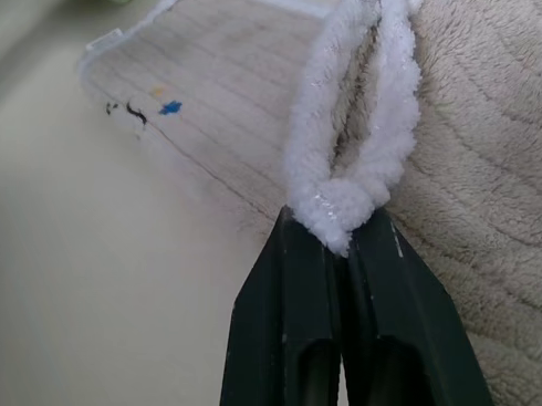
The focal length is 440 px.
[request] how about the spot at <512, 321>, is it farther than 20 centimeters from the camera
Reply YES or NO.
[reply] NO.
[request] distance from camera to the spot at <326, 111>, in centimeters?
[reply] Roughly 9 centimeters.
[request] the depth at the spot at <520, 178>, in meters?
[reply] Roughly 0.09 meters.
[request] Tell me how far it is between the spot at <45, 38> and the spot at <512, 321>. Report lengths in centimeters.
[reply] Roughly 37 centimeters.
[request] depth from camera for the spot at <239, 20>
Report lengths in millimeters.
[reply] Roughly 222 millimeters.
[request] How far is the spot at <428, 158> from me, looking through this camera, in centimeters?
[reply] Roughly 10 centimeters.
